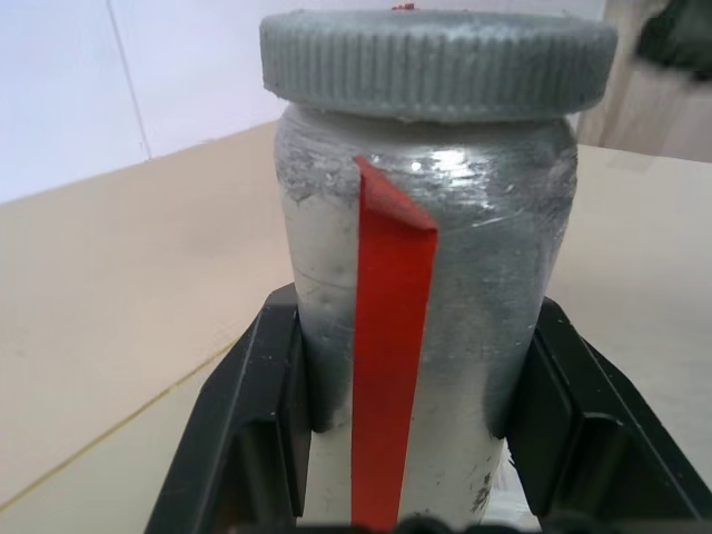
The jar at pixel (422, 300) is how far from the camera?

5.8cm

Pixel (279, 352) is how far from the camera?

6.7cm

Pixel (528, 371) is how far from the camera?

7.2cm

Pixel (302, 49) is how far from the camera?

5.4cm

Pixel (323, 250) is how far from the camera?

6.2cm

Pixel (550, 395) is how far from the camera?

6.6cm

